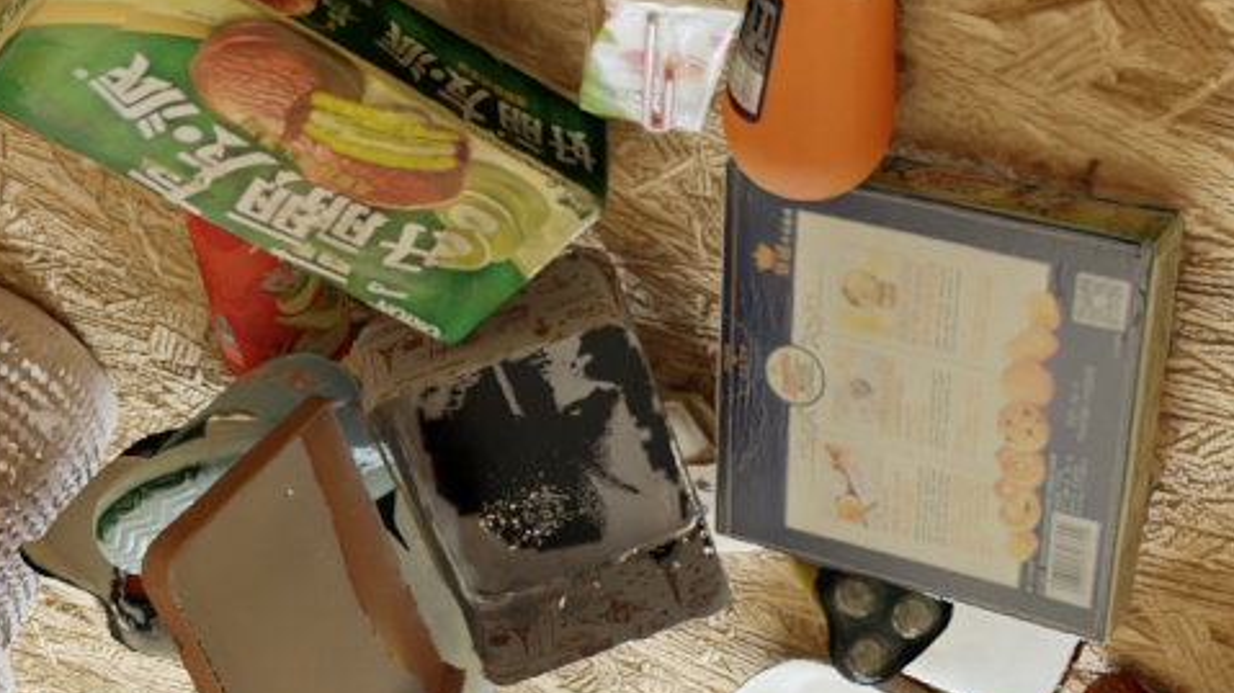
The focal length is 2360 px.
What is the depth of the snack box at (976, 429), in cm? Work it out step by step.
Opposite edges: (948, 166), (948, 600)
Real size ≈ 17.7 cm
Size in the image = 600 - 166 = 434 px
Distance from the camera = focal length · real size / size in the image = 2360 · 17.7 / 434 = 96.2 cm
